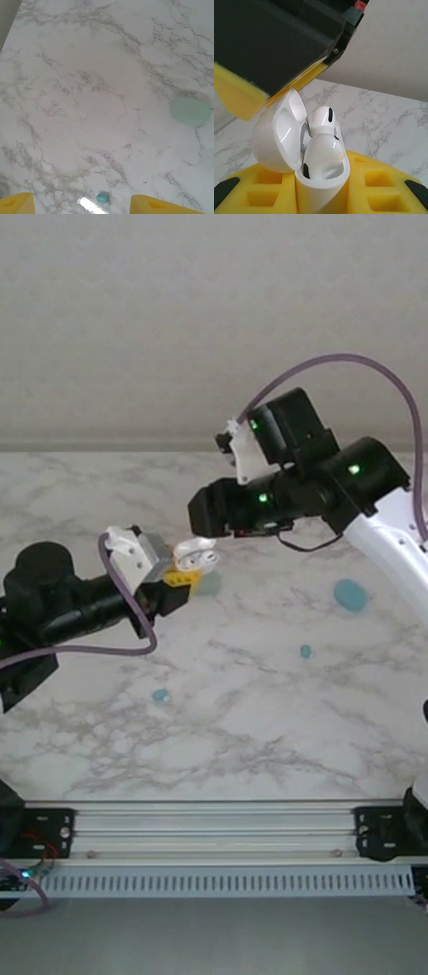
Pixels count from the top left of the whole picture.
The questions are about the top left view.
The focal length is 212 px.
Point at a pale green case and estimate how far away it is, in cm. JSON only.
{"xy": [189, 111], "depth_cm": 35.0}
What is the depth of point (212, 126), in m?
0.34
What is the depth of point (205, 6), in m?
0.37
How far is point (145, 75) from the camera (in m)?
0.40
